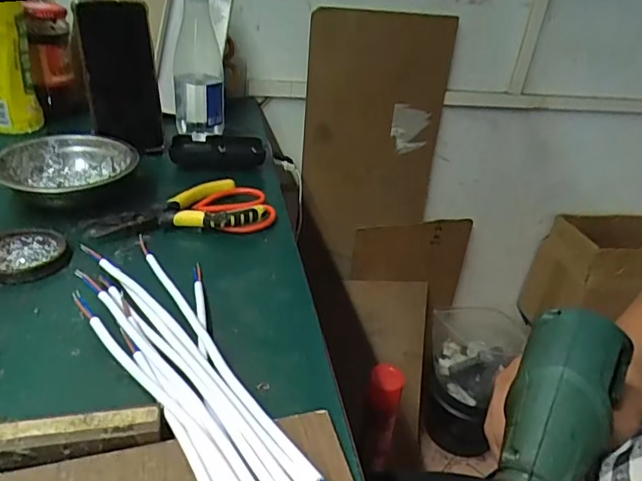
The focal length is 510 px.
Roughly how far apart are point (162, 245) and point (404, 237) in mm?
564

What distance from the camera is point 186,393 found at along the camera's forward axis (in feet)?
0.98

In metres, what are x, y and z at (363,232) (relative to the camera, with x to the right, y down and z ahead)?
(0.077, -0.014, 0.903)

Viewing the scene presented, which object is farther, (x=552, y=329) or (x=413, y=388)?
(x=413, y=388)

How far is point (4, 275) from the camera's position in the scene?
392 mm

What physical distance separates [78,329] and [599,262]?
853 mm

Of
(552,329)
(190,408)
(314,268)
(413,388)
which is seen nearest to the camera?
(552,329)

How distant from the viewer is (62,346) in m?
0.35

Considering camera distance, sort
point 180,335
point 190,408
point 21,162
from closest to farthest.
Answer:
point 190,408 < point 180,335 < point 21,162

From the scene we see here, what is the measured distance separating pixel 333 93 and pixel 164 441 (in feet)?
1.81

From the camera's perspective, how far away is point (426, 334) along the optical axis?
1033 mm

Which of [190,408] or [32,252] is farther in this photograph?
[32,252]

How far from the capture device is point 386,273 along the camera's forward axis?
0.97 m

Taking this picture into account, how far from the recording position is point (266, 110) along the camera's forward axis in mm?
766

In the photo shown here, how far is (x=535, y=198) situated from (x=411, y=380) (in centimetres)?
43.7

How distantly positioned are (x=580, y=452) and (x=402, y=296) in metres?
0.81

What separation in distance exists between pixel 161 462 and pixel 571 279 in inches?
37.15

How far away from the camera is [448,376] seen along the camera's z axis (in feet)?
3.49

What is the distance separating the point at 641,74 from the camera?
0.95 metres

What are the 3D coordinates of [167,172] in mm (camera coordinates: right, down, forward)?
(-167, -74, 557)

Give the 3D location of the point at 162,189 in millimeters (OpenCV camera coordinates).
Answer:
(-165, -54, 534)

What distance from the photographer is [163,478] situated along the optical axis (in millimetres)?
266
